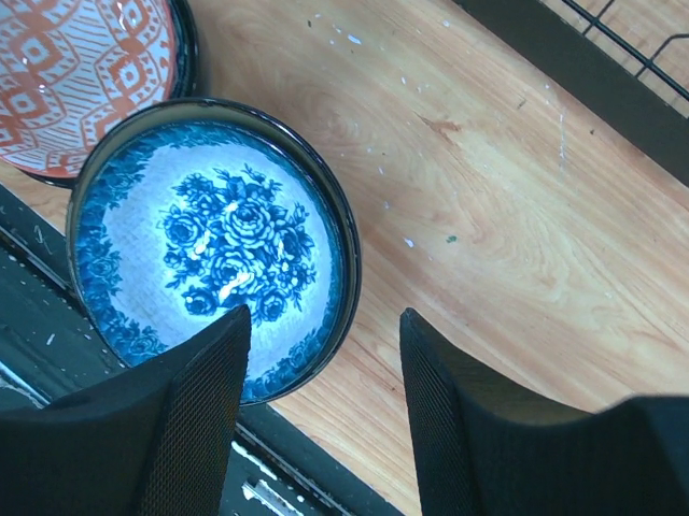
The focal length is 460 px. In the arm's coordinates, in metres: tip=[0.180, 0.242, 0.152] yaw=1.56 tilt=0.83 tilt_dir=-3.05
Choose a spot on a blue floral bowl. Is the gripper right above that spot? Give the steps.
Blue floral bowl: pixel (211, 226)
Going straight down, the gripper lands at: (336, 301)
Gap right in the picture ≈ -0.068 m
Gap up in the picture ≈ 0.031 m
Picture right, in the arm's axes = (cos(yaw), sin(yaw)) = (cos(1.56), sin(1.56)) = (0.011, 1.000)
Picture up, in the arm's axes = (-sin(yaw), cos(yaw)) = (-1.000, 0.011)
Move = gap right × picture right + gap up × picture up = -0.068 × (0.011, 1.000) + 0.031 × (-1.000, 0.011) = (-0.032, -0.068) m
Target = tip + move = (0.180, 0.242) + (-0.032, -0.068) = (0.148, 0.174) m
Distance to move = √((-0.032)² + (-0.068)²) = 0.075 m
Lined up (within 0.02 m)? 0.075 ≥ 0.02, so no
